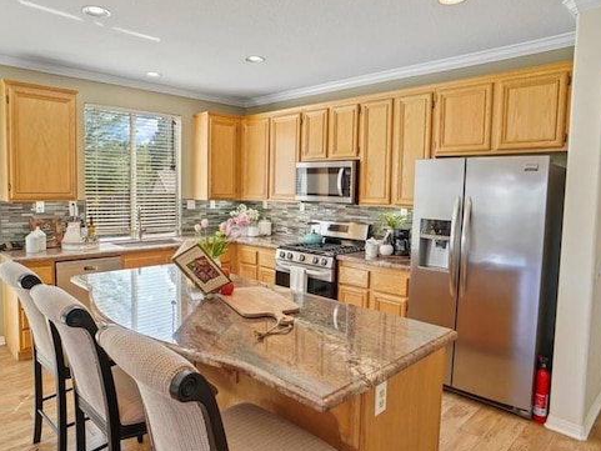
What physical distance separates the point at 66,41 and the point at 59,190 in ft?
4.27

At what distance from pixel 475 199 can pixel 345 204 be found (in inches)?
54.1

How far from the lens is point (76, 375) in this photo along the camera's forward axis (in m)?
1.74

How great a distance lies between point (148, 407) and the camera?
1.22 m

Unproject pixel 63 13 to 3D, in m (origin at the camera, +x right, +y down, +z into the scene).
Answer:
(-1.58, -1.41, 2.72)

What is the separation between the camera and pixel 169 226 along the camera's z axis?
5037mm

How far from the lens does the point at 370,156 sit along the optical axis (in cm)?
397

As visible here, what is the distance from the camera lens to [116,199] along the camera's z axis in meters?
4.54

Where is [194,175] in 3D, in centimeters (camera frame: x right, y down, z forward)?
(-130, -61, 510)

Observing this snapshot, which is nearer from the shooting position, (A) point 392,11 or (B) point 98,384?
(B) point 98,384

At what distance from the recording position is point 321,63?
12.7 feet

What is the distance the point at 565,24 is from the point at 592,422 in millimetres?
2646

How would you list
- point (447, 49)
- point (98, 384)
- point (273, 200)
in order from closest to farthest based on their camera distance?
point (98, 384) → point (447, 49) → point (273, 200)

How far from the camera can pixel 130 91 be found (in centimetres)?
452

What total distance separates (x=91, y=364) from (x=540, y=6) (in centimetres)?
314

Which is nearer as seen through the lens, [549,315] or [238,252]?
[549,315]

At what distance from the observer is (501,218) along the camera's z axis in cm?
287

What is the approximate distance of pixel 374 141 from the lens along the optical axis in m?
3.94

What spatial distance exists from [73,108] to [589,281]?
4.25m

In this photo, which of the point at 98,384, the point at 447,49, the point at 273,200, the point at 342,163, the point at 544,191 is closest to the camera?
the point at 98,384

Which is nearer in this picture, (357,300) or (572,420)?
(572,420)

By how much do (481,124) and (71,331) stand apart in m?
3.07

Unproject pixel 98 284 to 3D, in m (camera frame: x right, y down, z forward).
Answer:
(-1.19, 0.34, 2.44)
